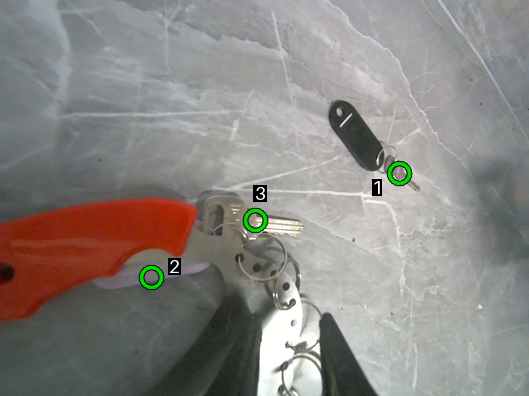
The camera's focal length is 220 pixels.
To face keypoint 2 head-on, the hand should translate 0.058 meters left and 0.018 meters up.
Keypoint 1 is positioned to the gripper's right.
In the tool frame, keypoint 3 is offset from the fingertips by 0.017 meters left, 0.029 meters up and 0.036 meters forward.
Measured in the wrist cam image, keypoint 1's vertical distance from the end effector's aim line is 0.033 meters up.
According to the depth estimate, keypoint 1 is 0.156 meters from the camera.
